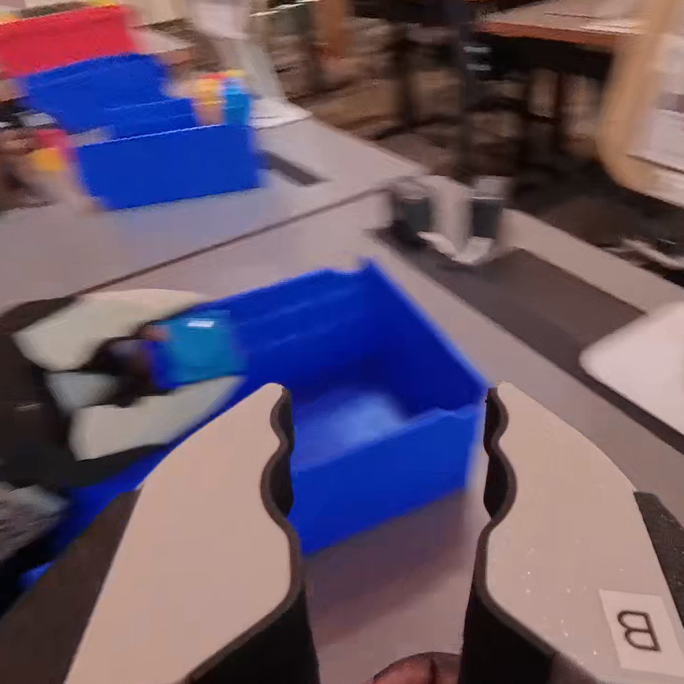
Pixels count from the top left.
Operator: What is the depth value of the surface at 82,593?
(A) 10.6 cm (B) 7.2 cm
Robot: (B)
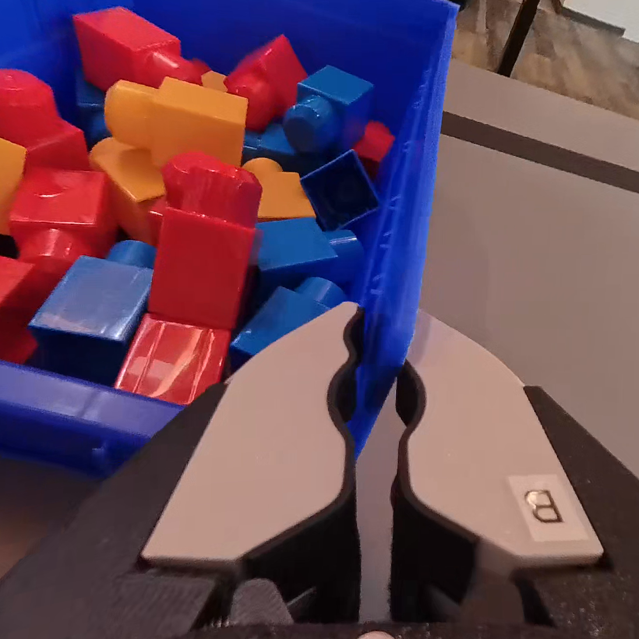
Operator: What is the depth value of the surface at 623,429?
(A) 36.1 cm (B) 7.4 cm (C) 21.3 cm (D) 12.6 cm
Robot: (C)
